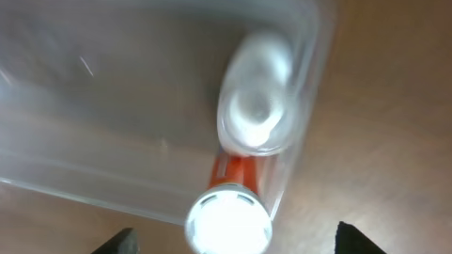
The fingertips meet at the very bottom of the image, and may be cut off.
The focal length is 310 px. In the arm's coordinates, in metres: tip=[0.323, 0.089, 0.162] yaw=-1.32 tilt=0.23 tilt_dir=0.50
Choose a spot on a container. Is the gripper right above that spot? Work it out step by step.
Container: pixel (80, 53)
Spot straight below the gripper: (229, 198)
Gap right in the picture ≈ -0.136 m
Gap up in the picture ≈ 0.068 m
Picture right, in the arm's axes = (cos(yaw), sin(yaw)) = (cos(-1.32), sin(-1.32)) = (0.248, -0.969)
Picture up, in the arm's axes = (-sin(yaw), cos(yaw)) = (0.969, 0.248)
Move = gap right × picture right + gap up × picture up = -0.136 × (0.248, -0.969) + 0.068 × (0.969, 0.248) = (0.032, 0.149) m
New position = tip + move = (0.323, 0.089) + (0.032, 0.149) = (0.355, 0.238) m
Length of the move = √(0.032² + 0.149²) = 0.152 m
Lined up (within 0.02 m)? 0.152 ≥ 0.02, so no
